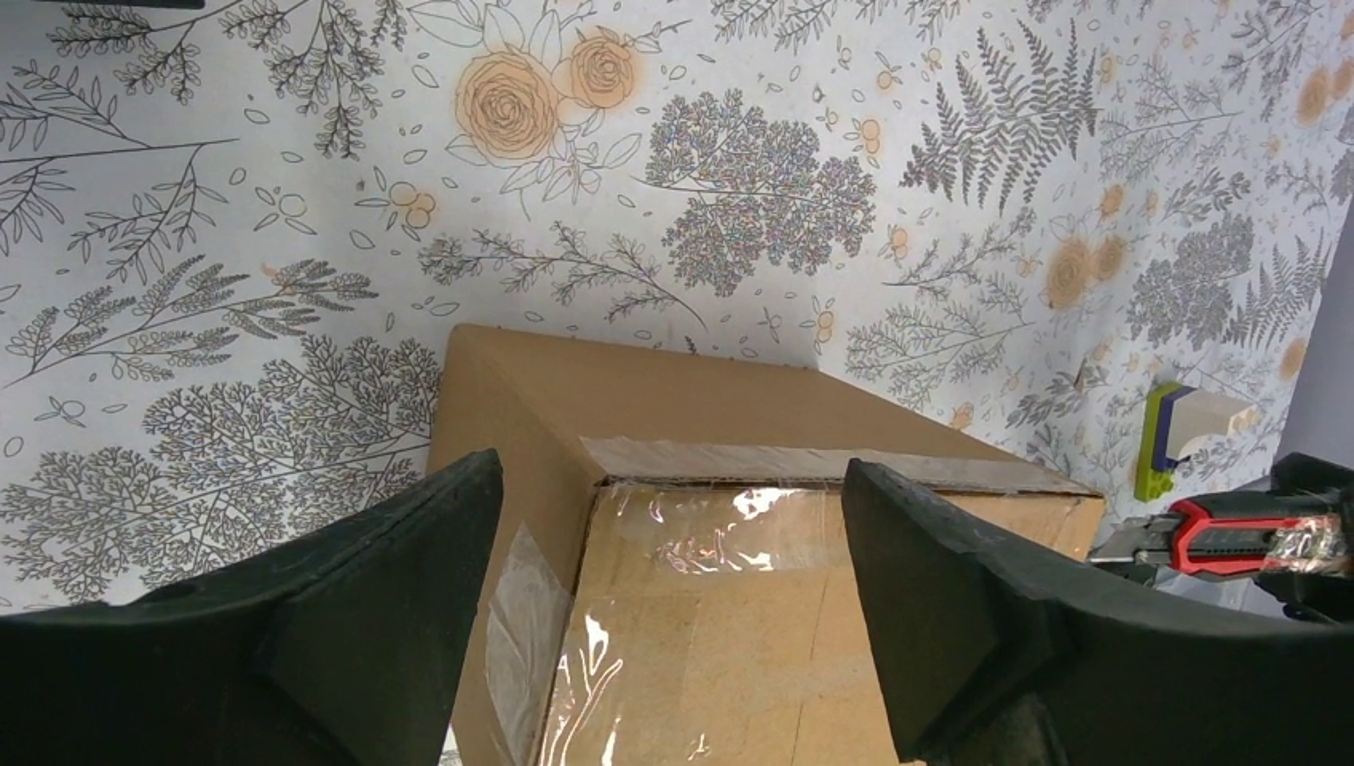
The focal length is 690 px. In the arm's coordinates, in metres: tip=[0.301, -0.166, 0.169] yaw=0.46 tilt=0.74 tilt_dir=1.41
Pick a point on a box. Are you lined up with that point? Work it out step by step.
Box: at (655, 442)
Going straight down, the gripper lands at: (655, 465)
Error right in the picture ≈ 0.007 m
Error up in the picture ≈ -0.001 m
Picture right, in the arm's axes = (cos(yaw), sin(yaw)) = (cos(0.46), sin(0.46)) = (0.896, 0.444)
Picture up, in the arm's axes = (-sin(yaw), cos(yaw)) = (-0.444, 0.896)
Move = error right × picture right + error up × picture up = 0.007 × (0.896, 0.444) + (-0.001) × (-0.444, 0.896) = (0.007, 0.002) m
New position = tip + move = (0.301, -0.166) + (0.007, 0.002) = (0.308, -0.164) m
Length of the move = √(0.007² + 0.002²) = 0.007 m
Lined up (within 0.02 m)? 0.007 < 0.02, so yes
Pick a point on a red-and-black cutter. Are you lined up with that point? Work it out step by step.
Red-and-black cutter: at (1211, 538)
Going straight down, the gripper lands at: (655, 465)
Error right in the picture ≈ 0.208 m
Error up in the picture ≈ -0.060 m
Picture right, in the arm's axes = (cos(yaw), sin(yaw)) = (cos(0.46), sin(0.46)) = (0.896, 0.444)
Picture up, in the arm's axes = (-sin(yaw), cos(yaw)) = (-0.444, 0.896)
Move = error right × picture right + error up × picture up = 0.208 × (0.896, 0.444) + (-0.060) × (-0.444, 0.896) = (0.213, 0.039) m
New position = tip + move = (0.301, -0.166) + (0.213, 0.039) = (0.514, -0.127) m
Length of the move = √(0.213² + 0.039²) = 0.217 m
Lined up (within 0.02 m)? 0.217 ≥ 0.02, so no
